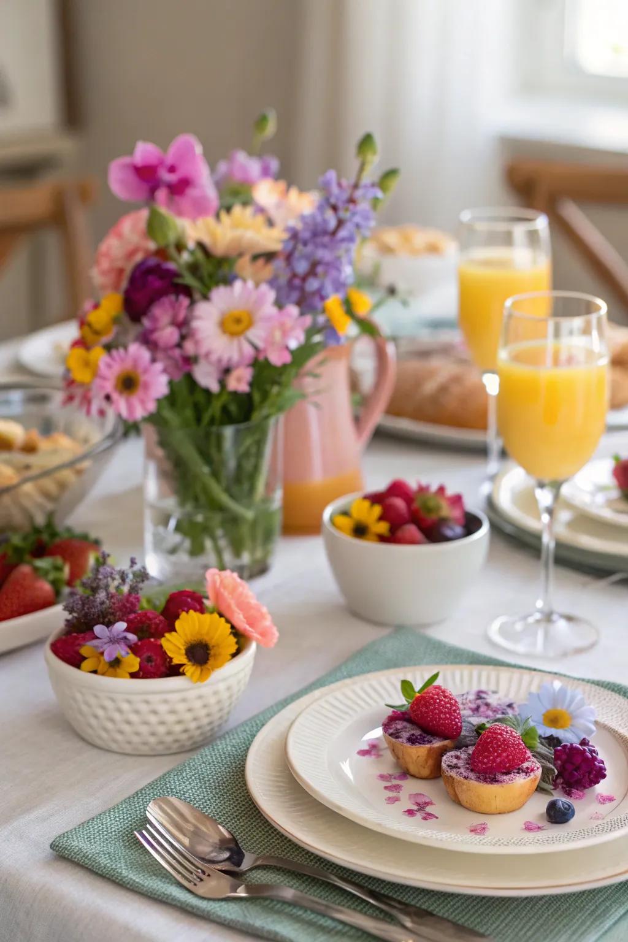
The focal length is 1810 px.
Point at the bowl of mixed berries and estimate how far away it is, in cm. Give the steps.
Position in the image: (405, 551)
Edges: (325, 549), (486, 553)
Apparent span = sqrt((486 - 325)^2 + (553 - 549)^2) = 161 px
Actual span: about 10.8 cm
Depth = focal length * actual span / apparent span = 1810 * 10.8 / 161 = 121.4 cm
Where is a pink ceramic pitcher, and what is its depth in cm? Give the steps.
Position in the image: (329, 433)
Edges: (293, 532), (372, 339)
Apparent span = sqrt((372 - 293)^2 + (532 - 339)^2) = 209 px
Actual span: about 15.9 cm
Depth = focal length * actual span / apparent span = 1810 * 15.9 / 209 = 137.7 cm
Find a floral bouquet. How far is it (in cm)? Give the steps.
Position in the image: (216, 330)
Edges: (175, 576), (265, 112)
Apparent span = sqrt((265 - 175)^2 + (576 - 112)^2) = 473 px
Actual span: about 32.5 cm
Depth = focal length * actual span / apparent span = 1810 * 32.5 / 473 = 124.4 cm
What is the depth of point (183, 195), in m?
1.255
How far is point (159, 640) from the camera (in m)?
1.062
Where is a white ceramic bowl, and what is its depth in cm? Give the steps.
Position in the image: (148, 704)
Edges: (59, 704), (238, 699)
Apparent span = sqrt((238 - 59)^2 + (704 - 699)^2) = 179 px
Actual span: about 10.5 cm
Depth = focal length * actual span / apparent span = 1810 * 10.5 / 179 = 106.2 cm
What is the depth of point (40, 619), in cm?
118.3
